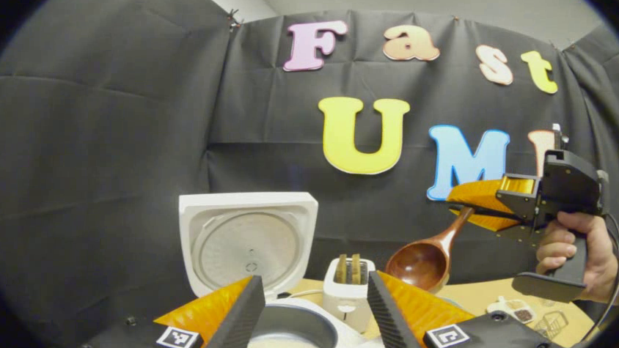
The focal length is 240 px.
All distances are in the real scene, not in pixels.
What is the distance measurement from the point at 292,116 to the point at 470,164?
0.768 metres

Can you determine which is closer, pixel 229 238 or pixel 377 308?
pixel 377 308

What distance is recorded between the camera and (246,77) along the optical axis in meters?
1.021

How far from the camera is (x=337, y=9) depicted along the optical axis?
0.955m

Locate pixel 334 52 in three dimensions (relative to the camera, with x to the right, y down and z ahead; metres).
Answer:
(0.114, -0.636, 0.940)

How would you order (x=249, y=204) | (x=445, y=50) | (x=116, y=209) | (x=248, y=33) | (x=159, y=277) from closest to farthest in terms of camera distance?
(x=249, y=204)
(x=116, y=209)
(x=159, y=277)
(x=445, y=50)
(x=248, y=33)

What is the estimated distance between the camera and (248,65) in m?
1.024

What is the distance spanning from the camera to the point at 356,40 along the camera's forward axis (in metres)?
0.918

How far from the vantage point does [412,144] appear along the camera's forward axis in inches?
33.19

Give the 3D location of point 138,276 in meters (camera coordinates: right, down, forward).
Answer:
(-0.620, 0.418, 0.602)

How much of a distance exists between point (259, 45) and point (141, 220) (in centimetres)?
105.2

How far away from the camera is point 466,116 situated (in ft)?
2.539

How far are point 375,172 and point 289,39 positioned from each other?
83.7 cm

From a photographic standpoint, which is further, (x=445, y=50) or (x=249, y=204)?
(x=445, y=50)

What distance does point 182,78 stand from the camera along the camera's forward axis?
0.822 m

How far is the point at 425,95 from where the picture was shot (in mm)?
827

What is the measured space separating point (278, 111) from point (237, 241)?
746 millimetres

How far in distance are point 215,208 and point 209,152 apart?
80.8 centimetres

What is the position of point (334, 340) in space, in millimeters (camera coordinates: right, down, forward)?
(45, 347, 326)

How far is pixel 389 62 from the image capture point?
861mm

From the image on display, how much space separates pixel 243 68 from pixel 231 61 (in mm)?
106

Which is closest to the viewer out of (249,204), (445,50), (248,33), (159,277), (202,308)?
(202,308)

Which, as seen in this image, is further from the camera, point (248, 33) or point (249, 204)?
point (248, 33)
